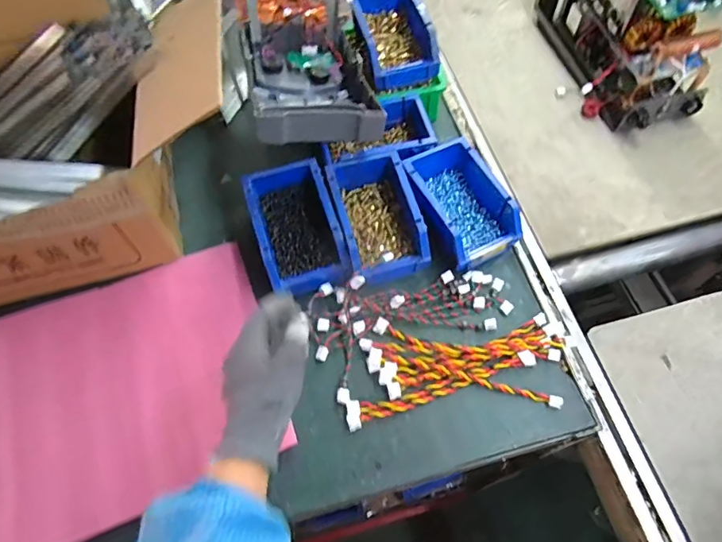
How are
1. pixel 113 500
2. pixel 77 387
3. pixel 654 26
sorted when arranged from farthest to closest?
pixel 654 26 → pixel 77 387 → pixel 113 500

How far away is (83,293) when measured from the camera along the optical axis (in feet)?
2.044

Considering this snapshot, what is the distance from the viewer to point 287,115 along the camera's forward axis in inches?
20.80

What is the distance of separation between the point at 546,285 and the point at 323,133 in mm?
355

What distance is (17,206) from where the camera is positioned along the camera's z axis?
0.573 m

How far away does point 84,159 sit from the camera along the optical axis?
0.673 metres

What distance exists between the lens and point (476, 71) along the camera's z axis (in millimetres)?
812

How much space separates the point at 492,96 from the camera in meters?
0.786

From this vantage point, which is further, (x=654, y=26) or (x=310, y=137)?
(x=654, y=26)

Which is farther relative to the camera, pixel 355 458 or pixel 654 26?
pixel 654 26

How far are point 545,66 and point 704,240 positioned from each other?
401 mm

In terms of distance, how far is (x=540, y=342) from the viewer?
21.45 inches

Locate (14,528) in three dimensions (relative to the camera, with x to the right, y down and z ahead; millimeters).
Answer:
(-346, 259, 496)

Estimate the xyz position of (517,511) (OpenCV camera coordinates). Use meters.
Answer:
(0.389, 0.595, 1.120)

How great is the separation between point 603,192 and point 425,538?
90.4 centimetres

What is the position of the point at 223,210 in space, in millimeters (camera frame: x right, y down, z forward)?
(-194, -87, 680)

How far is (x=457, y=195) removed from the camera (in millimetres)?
647

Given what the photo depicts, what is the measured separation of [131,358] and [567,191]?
2.086 feet

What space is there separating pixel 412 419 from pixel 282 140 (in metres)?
0.353

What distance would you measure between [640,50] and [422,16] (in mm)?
331

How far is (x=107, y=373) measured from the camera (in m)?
0.572

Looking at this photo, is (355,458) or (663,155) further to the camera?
(663,155)

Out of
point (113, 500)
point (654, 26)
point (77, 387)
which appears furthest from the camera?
point (654, 26)
